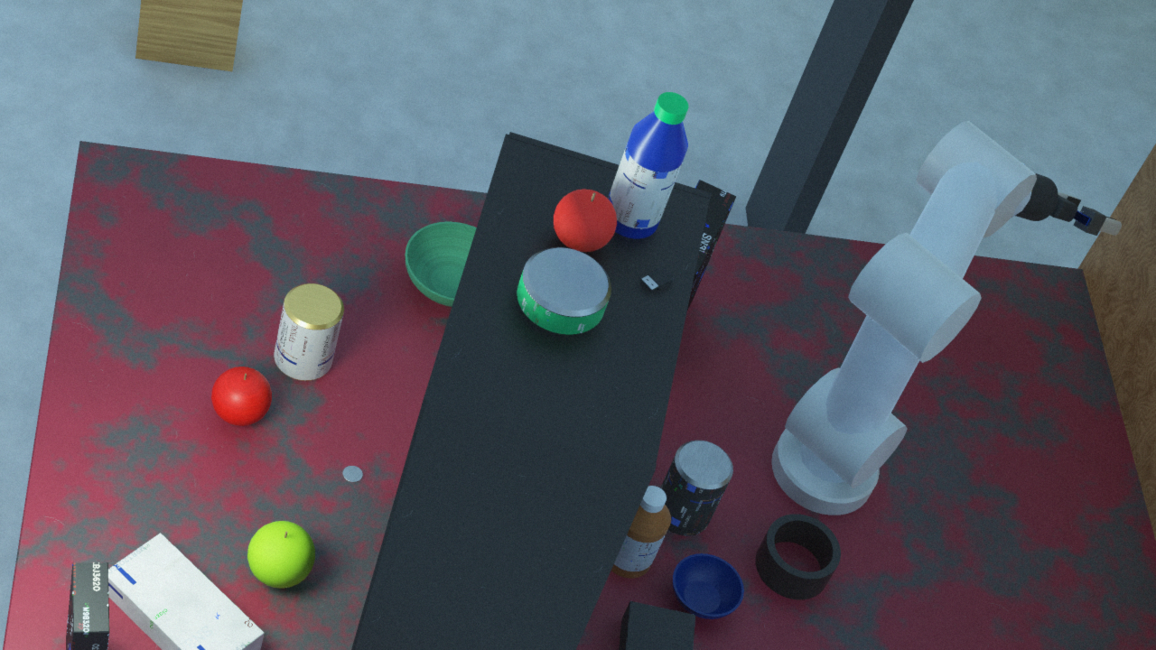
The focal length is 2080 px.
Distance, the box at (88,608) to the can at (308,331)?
51 cm.
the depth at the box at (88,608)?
216 cm.
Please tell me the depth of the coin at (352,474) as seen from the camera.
254 cm.
